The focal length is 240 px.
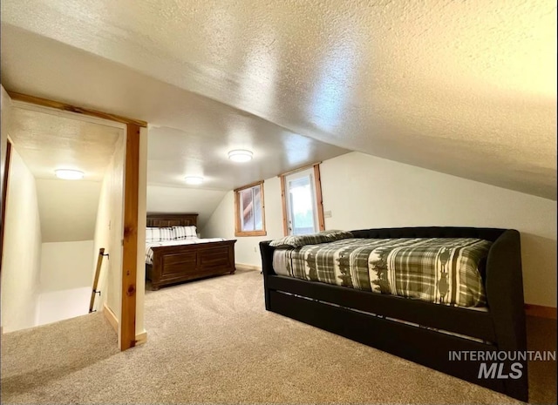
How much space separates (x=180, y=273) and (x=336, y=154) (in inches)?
126

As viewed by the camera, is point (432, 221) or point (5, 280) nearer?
point (5, 280)

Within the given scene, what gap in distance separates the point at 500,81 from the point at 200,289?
3.80 m

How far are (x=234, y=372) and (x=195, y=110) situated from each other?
1911mm

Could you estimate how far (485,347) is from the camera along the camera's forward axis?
4.03ft

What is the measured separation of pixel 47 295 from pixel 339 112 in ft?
17.7

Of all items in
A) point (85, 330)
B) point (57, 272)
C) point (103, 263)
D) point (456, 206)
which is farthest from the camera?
point (57, 272)

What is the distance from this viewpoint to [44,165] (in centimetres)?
291

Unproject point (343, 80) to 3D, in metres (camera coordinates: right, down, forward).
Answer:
(0.24, -0.46, 0.90)

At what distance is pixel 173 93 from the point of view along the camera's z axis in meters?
1.68

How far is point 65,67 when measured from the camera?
53.1 inches

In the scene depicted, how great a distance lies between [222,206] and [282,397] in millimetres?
5237

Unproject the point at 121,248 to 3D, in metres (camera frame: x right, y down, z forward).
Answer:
(-1.29, 0.38, 1.93)

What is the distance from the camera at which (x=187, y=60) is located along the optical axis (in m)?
1.02

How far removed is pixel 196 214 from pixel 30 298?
3.52 m

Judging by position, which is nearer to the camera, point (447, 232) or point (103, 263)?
point (447, 232)

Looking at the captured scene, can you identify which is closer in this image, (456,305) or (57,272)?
(456,305)

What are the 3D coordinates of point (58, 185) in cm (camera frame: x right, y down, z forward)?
(-335, -25, 358)

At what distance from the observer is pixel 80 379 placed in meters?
1.45

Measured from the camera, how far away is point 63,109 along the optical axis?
1.74 m

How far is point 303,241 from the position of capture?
7.99 feet

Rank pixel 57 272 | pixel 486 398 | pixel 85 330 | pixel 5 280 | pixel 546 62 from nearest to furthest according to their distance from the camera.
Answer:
pixel 546 62, pixel 486 398, pixel 5 280, pixel 85 330, pixel 57 272

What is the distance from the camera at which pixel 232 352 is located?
5.57ft
